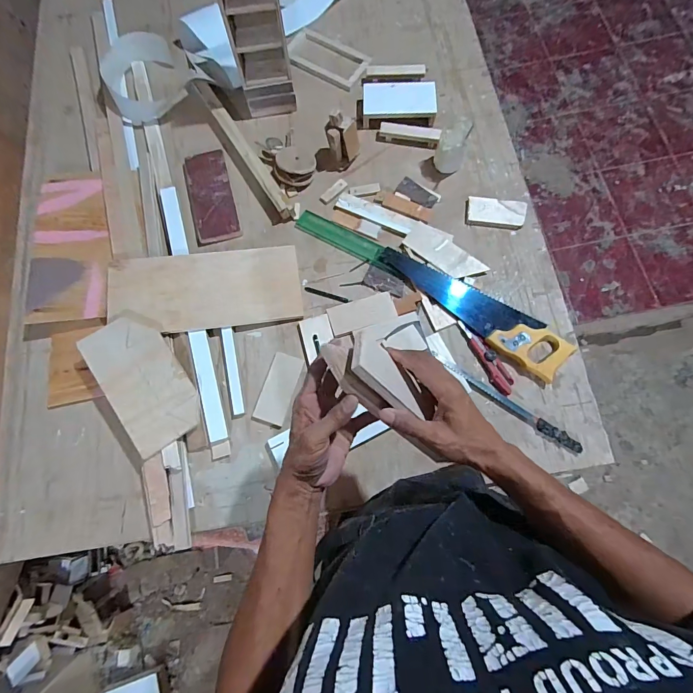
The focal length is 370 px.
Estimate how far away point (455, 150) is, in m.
0.74
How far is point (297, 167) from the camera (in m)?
0.76
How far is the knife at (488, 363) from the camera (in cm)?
69.8
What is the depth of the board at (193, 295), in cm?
73.0
